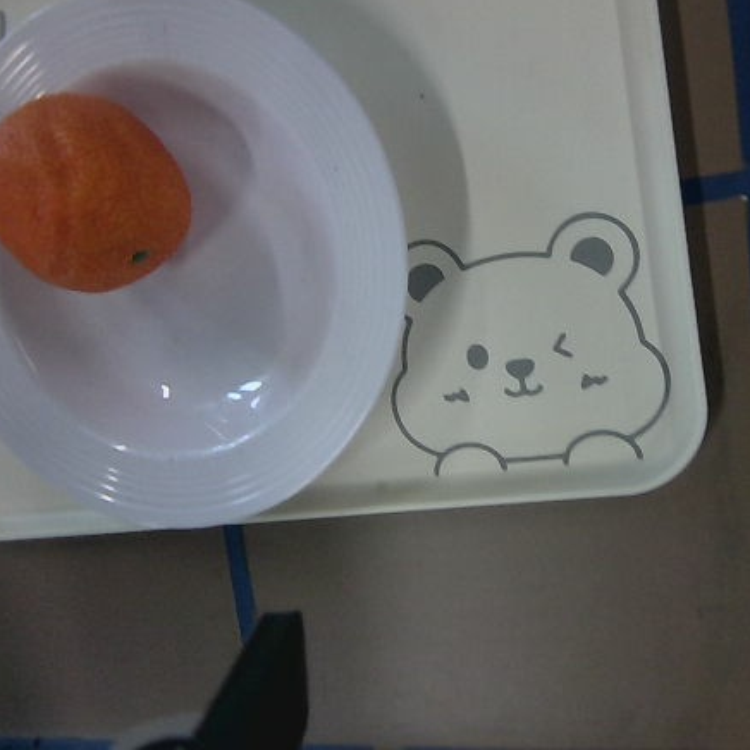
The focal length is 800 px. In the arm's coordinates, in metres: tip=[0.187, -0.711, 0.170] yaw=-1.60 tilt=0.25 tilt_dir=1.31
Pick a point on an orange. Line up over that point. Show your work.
Orange: pixel (79, 190)
Where the gripper would land: (615, 456)
Error right in the picture ≈ -0.181 m
Error up in the picture ≈ 0.107 m
Picture right, in the arm's axes = (cos(yaw), sin(yaw)) = (cos(-1.60), sin(-1.60)) = (-0.029, -1.000)
Picture up, in the arm's axes = (-sin(yaw), cos(yaw)) = (1.000, -0.029)
Move = error right × picture right + error up × picture up = -0.181 × (-0.029, -1.000) + 0.107 × (1.000, -0.029) = (0.112, 0.178) m
Goal = tip + move = (0.187, -0.711) + (0.112, 0.178) = (0.299, -0.533) m
Distance to move = √(0.112² + 0.178²) = 0.210 m
Lined up already (within 0.02 m)? 0.210 ≥ 0.02, so no
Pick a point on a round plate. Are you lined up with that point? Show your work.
Round plate: pixel (188, 396)
Where the gripper would land: (615, 456)
Error right in the picture ≈ -0.192 m
Error up in the picture ≈ 0.023 m
Picture right, in the arm's axes = (cos(yaw), sin(yaw)) = (cos(-1.60), sin(-1.60)) = (-0.029, -1.000)
Picture up, in the arm's axes = (-sin(yaw), cos(yaw)) = (1.000, -0.029)
Move = error right × picture right + error up × picture up = -0.192 × (-0.029, -1.000) + 0.023 × (1.000, -0.029) = (0.029, 0.191) m
Goal = tip + move = (0.187, -0.711) + (0.029, 0.191) = (0.216, -0.520) m
Distance to move = √(0.029² + 0.191²) = 0.193 m
Lined up (within 0.02 m)? 0.193 ≥ 0.02, so no
